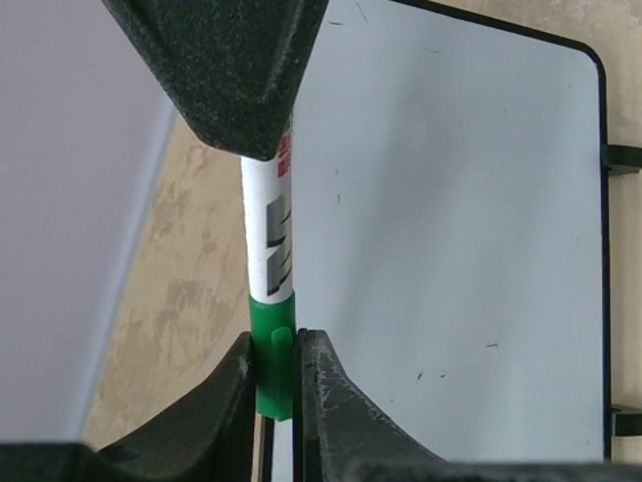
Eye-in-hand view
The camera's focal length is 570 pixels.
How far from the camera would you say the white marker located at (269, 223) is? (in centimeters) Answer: 11.5
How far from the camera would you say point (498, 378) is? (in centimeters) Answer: 30.9
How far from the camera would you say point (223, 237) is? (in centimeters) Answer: 58.1
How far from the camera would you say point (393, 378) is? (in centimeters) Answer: 28.7
